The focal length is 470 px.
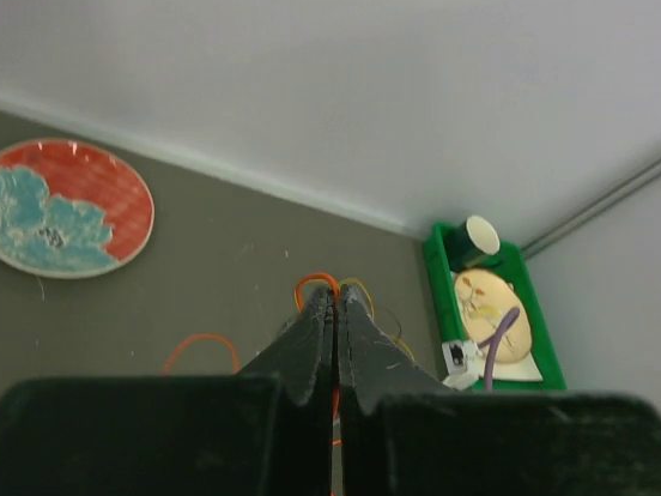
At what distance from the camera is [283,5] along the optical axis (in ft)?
1.94

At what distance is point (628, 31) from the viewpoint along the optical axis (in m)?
0.64

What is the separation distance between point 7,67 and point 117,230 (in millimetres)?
277

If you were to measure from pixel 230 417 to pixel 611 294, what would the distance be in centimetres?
103.2

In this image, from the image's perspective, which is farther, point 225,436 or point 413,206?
point 413,206

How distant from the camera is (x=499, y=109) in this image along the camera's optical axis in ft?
2.46

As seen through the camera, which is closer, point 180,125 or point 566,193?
point 180,125

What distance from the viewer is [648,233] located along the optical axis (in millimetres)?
861

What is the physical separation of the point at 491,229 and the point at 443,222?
0.10 meters

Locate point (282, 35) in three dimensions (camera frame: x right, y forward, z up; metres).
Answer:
(-0.066, 0.627, 0.289)

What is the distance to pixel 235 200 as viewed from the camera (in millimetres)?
801

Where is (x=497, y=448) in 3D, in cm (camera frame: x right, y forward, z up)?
(1.1, 3.1, -1.3)

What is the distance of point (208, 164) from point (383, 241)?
1.199 ft

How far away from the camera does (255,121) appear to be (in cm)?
74.9

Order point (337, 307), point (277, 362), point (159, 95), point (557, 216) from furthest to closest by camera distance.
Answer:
point (557, 216), point (159, 95), point (337, 307), point (277, 362)

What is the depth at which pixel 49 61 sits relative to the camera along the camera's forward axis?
0.64 metres

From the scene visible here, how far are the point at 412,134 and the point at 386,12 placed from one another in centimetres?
22.7

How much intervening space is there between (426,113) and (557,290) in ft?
1.73

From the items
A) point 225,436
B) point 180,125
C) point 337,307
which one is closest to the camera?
point 225,436

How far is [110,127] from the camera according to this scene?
2.421ft

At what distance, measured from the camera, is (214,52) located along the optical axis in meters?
0.64

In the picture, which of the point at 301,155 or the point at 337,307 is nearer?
the point at 337,307

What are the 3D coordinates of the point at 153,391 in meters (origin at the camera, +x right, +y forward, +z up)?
(-0.013, 0.034, -0.010)
